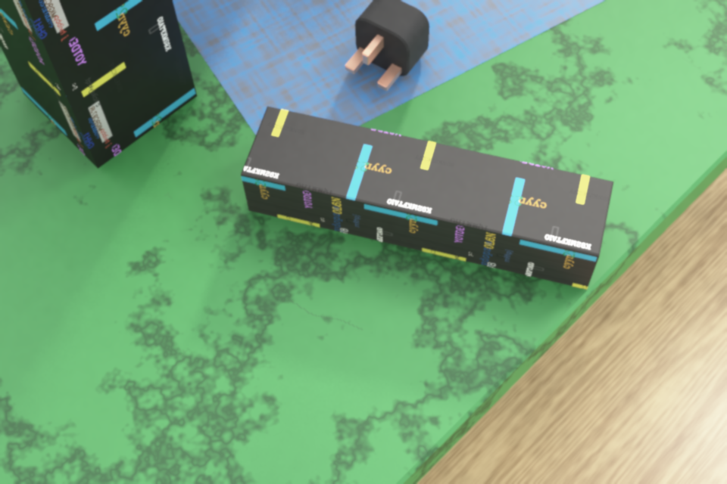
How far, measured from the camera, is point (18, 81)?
1.971 feet

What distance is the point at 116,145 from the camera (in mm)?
586

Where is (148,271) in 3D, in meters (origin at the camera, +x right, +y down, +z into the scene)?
(-0.112, 0.016, 0.558)

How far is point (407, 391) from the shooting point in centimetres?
52.3

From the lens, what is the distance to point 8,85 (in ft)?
2.03

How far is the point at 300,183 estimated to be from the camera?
0.54 meters

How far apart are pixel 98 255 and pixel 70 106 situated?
0.262ft

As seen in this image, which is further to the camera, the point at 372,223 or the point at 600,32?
the point at 600,32

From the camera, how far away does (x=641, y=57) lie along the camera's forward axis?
2.032 feet

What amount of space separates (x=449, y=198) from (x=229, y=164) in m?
0.13

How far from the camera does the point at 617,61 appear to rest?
0.62 metres

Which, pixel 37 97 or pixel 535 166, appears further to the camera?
pixel 37 97

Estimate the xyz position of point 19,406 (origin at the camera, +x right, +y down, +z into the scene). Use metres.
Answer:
(-0.169, 0.081, 0.523)

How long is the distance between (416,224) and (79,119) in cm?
18.2

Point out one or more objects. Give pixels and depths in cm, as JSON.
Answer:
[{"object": "charger", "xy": [390, 39], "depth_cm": 59.0}]

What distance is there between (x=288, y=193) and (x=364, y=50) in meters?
0.10

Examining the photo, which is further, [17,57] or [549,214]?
[17,57]

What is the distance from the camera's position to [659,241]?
4.909 ft
